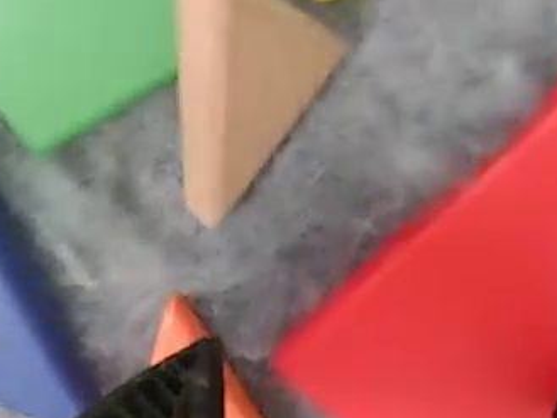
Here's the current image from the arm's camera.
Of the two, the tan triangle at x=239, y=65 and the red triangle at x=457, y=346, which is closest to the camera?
the tan triangle
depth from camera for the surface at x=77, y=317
around 5.3 in
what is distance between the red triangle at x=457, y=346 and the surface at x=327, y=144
around 1.6 in
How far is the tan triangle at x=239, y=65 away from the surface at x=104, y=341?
around 2.5 in
